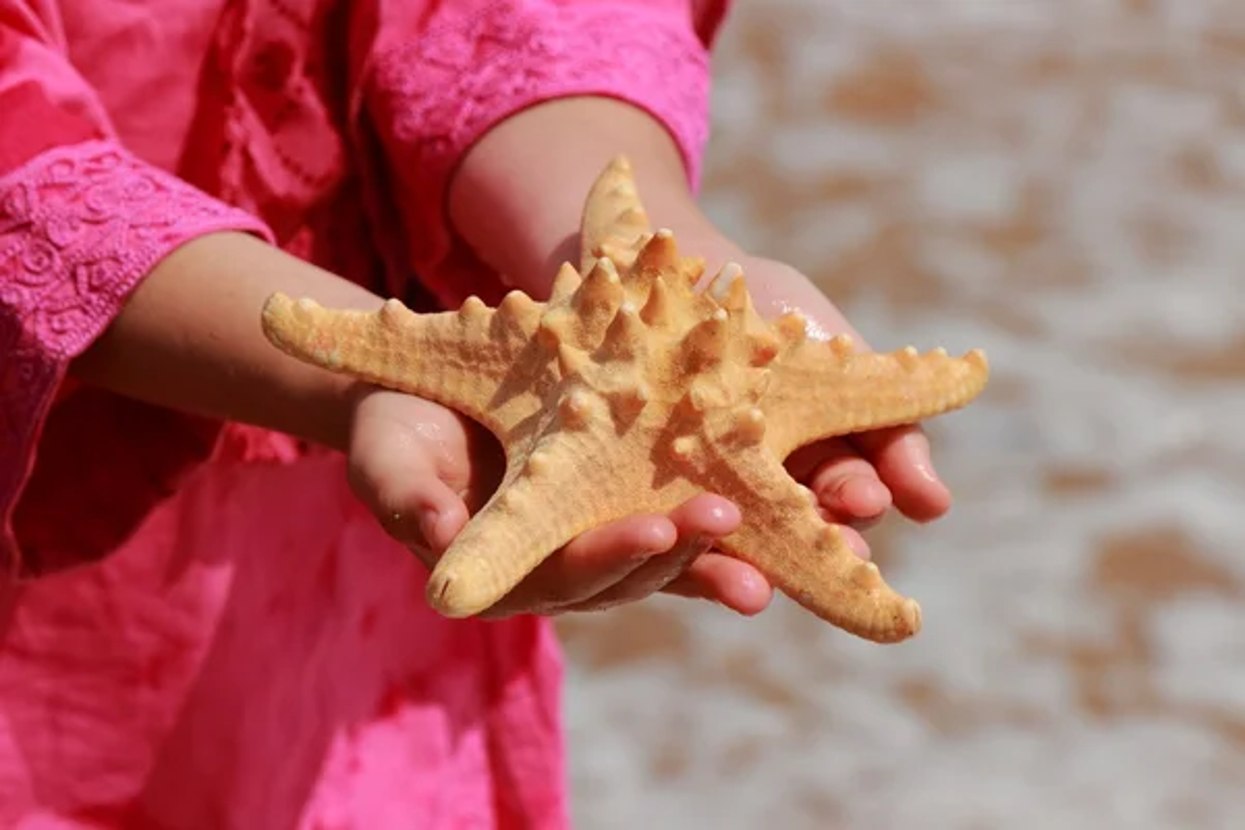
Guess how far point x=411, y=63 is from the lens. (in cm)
79.0 cm
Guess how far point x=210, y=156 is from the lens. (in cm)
78.2 cm
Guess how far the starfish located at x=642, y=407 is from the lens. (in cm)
65.7 cm
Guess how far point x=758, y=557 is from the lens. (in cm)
66.1 cm
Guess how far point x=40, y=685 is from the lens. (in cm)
83.0 cm
